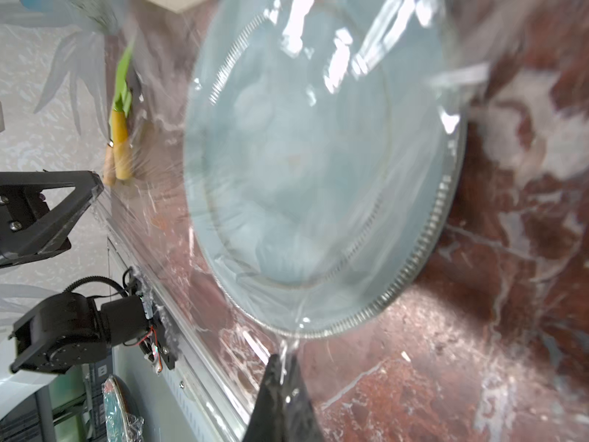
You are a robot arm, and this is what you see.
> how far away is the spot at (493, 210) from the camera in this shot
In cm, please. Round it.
10 centimetres.
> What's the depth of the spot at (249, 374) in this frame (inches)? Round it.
9 inches.
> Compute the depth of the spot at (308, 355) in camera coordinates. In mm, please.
180 millimetres.
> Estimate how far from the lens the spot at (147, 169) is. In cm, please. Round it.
36 centimetres.
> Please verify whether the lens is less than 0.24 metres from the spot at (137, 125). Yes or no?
No.
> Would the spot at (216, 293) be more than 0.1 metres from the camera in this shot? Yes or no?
Yes.
